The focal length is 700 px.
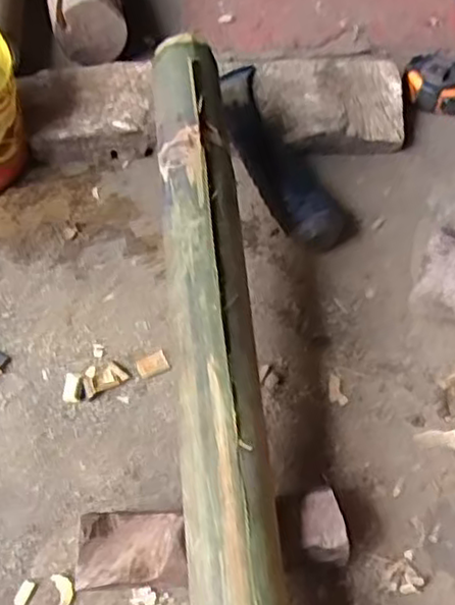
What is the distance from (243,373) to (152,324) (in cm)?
13.8

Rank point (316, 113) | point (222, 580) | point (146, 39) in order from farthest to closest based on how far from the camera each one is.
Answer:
1. point (146, 39)
2. point (316, 113)
3. point (222, 580)

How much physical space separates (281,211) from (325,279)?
67mm

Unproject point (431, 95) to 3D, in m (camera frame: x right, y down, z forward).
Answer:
(0.190, -0.194, 0.658)

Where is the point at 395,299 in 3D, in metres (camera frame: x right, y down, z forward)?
(0.136, -0.002, 0.568)

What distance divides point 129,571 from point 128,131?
14.41 inches

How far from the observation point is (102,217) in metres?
0.604

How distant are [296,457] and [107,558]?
0.490 feet

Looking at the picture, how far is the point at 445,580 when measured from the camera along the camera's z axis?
1.482ft

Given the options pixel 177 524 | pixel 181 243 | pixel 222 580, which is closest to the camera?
pixel 222 580

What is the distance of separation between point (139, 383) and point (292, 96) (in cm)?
30.4

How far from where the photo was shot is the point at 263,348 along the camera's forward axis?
0.538 m

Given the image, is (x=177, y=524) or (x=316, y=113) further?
(x=316, y=113)

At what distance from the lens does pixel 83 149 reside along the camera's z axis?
0.623m

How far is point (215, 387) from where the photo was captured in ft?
1.382

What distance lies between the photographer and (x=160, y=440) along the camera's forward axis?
1.617 ft

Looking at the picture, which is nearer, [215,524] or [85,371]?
[215,524]

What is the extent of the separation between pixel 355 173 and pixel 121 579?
401 mm

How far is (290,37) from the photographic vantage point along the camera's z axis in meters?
0.717

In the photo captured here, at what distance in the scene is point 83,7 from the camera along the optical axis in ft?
2.112

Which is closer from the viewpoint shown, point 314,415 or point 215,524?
point 215,524

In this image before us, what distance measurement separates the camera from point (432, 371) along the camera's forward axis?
534 millimetres

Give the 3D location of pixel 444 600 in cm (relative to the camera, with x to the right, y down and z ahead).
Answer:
(13.8, 19.0, 44.5)
